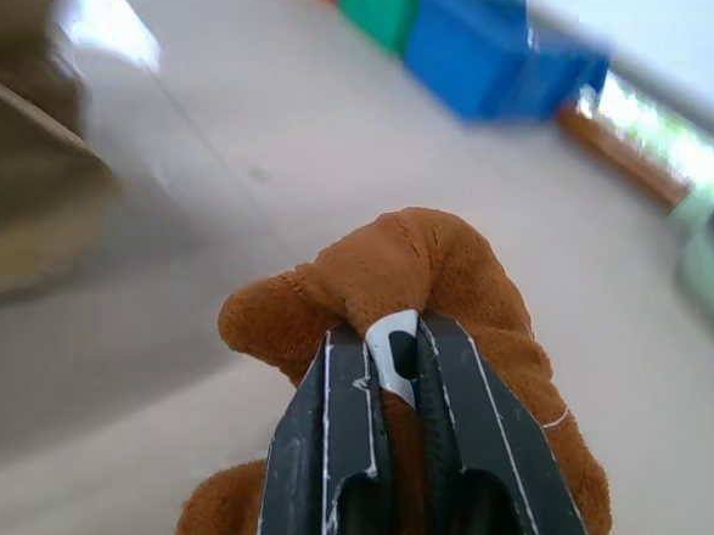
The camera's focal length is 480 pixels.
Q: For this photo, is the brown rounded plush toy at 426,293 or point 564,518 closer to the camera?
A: Point 564,518.
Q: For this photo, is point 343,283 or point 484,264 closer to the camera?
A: Point 343,283.
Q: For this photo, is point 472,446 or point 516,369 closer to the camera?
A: Point 472,446.
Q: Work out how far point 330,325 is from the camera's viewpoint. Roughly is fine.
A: Approx. 10 centimeters.
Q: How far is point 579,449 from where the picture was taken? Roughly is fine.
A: Approx. 9 centimeters.
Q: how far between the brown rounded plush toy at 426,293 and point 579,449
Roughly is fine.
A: Approx. 4 centimeters.
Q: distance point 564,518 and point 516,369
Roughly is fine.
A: Approx. 5 centimeters.
